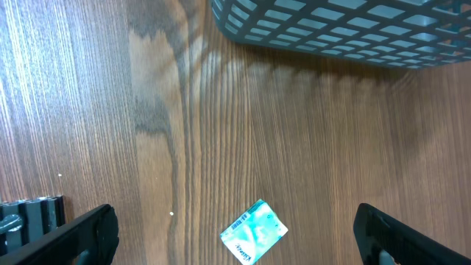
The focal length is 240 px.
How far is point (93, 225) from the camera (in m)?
0.081
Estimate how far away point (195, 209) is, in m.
0.313
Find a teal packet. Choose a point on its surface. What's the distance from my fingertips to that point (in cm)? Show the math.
Where the fingertips would meet: pixel (233, 217), depth: about 9.5 cm
Teal packet: pixel (257, 229), depth: about 30.8 cm
Ahead = object depth - fingertip depth = 30.8 - 9.5 = 21.3 cm
Right of the fingertips: about 2.9 cm
Down from the fingertips: about 9.0 cm
Total distance = sqrt(ahead^2 + right^2 + down^2) = sqrt(21.3^2 + 2.9^2 + 9.0^2) = 23.3 cm
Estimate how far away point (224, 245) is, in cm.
32.3
